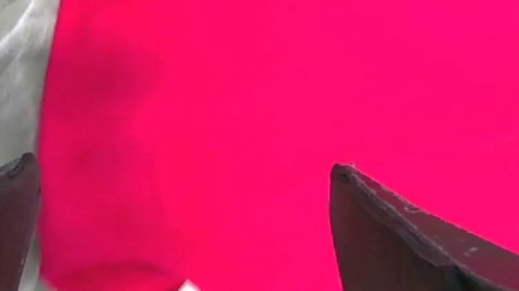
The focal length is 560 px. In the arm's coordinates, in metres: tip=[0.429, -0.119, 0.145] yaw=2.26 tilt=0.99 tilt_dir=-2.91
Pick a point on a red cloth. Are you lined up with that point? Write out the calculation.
Red cloth: pixel (270, 26)
Where the gripper would land, going straight down: (35, 135)
Offset right in the picture ≈ 0.136 m
Offset up in the picture ≈ 0.061 m
Picture right, in the arm's axes = (cos(yaw), sin(yaw)) = (cos(2.26), sin(2.26)) = (-0.636, 0.772)
Picture up, in the arm's axes = (-sin(yaw), cos(yaw)) = (-0.772, -0.636)
Move = offset right * picture right + offset up * picture up = 0.136 * (-0.636, 0.772) + 0.061 * (-0.772, -0.636) = (-0.134, 0.066) m
Goal = tip + move = (0.429, -0.119) + (-0.134, 0.066) = (0.295, -0.053) m
Length of the move = sqrt((-0.134)^2 + 0.066^2) = 0.149 m
Lined up (within 0.02 m)? 0.149 >= 0.02, so no
